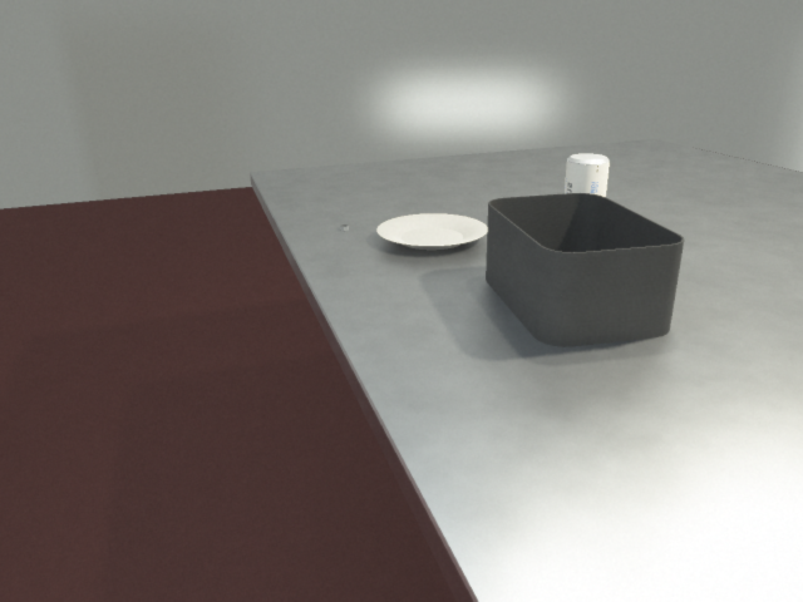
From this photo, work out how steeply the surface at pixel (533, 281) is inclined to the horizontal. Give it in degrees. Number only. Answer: 90
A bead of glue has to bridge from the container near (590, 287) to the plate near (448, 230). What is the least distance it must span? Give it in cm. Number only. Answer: 8
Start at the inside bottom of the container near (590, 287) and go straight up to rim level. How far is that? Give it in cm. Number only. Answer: 10
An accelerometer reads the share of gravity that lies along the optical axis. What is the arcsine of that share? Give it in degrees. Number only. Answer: 23
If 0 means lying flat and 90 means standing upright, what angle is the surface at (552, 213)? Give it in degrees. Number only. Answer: 90
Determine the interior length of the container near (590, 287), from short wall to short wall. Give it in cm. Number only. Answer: 21
